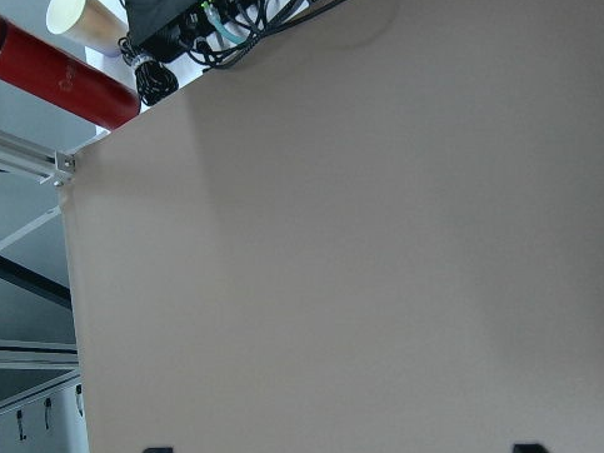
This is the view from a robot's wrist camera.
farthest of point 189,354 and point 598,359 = point 189,354
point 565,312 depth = 0.414 m
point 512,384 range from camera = 0.417 m
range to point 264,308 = 0.543 m
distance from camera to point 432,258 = 0.474 m
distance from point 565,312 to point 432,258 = 0.107 m
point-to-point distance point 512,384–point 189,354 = 0.306 m
